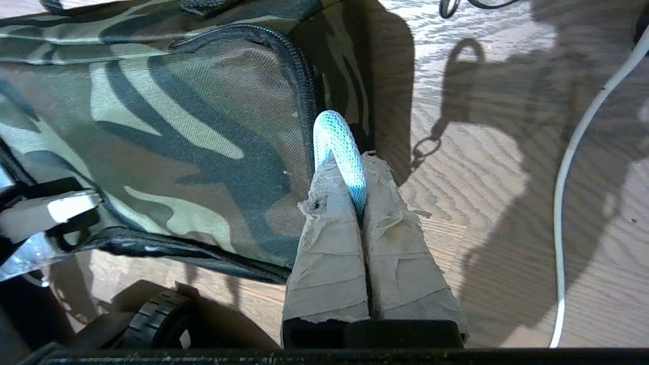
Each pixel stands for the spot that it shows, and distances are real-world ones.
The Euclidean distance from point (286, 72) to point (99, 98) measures 14 cm.
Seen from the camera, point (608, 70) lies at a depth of 27 cm.
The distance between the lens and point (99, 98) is 22 cm.
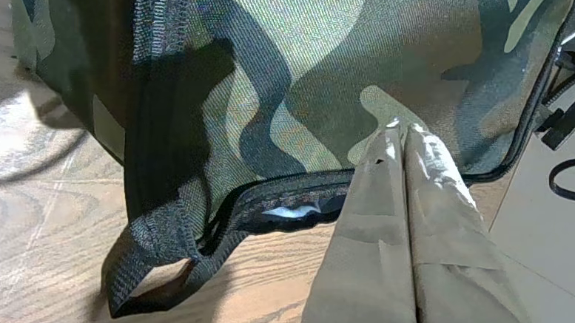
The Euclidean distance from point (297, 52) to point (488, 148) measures 20 cm.
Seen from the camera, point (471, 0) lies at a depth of 24 cm.
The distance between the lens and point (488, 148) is 35 cm.
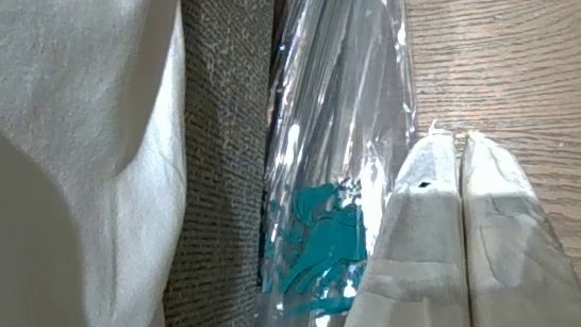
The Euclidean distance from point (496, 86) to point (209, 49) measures 34 cm.
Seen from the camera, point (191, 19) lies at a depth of 32 cm.
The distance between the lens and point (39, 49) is 20 cm.
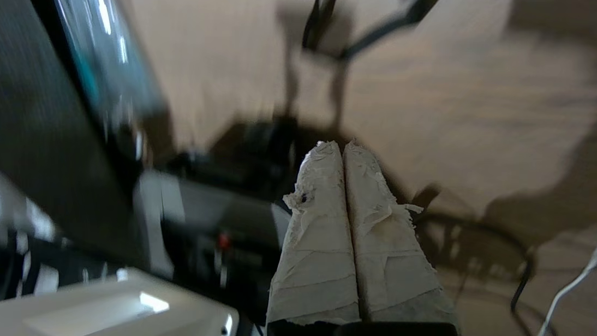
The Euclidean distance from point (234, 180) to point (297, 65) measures 25 cm.
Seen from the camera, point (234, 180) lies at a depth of 53 cm.
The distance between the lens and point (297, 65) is 64 cm.
